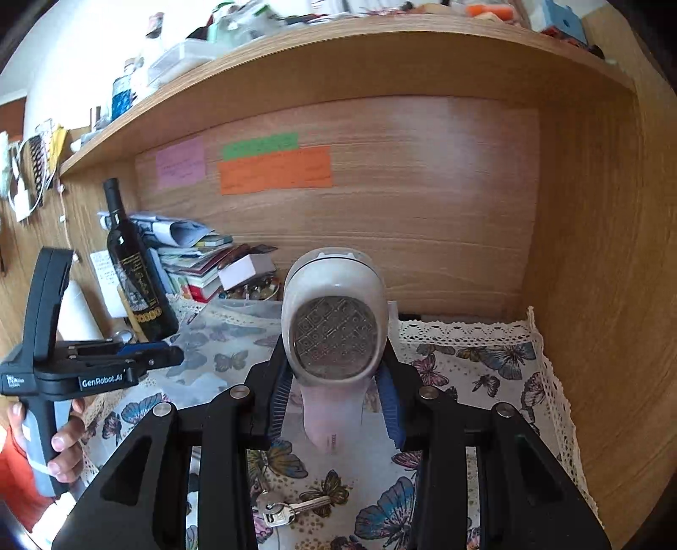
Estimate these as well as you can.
Which one is less deep in the scene, the surface at (467, 210) or the butterfly cloth located at (478, 363)? Use a full sentence. Looking at the surface at (467, 210) and the butterfly cloth located at (478, 363), the camera sits closer to the butterfly cloth located at (478, 363).
From this vantage point, how far off is the surface at (359, 227) in m? Use a full sentence. In camera coordinates, the surface at (359, 227) has a depth of 0.397 m.
How far into the scene is the surface at (267, 135), counting from the camera in m? Use a full sentence. Seen from the camera, the surface at (267, 135) lies at a depth of 0.357 m.
What's farther from the viewpoint: the surface at (391, 473) or the white lint remover located at (334, 329)? Use a full sentence. Comparing the surface at (391, 473) with the white lint remover located at (334, 329), the object at greater depth is the surface at (391, 473).
Which of the surface at (333, 71) and the surface at (442, 256) is the camera farther from? Use a full sentence. Between the surface at (333, 71) and the surface at (442, 256), the object deeper in the scene is the surface at (442, 256).
Need depth of the surface at (263, 79) from the camera. In m, please. Use a full sentence. Measured from the camera, the surface at (263, 79) is 0.175 m away.
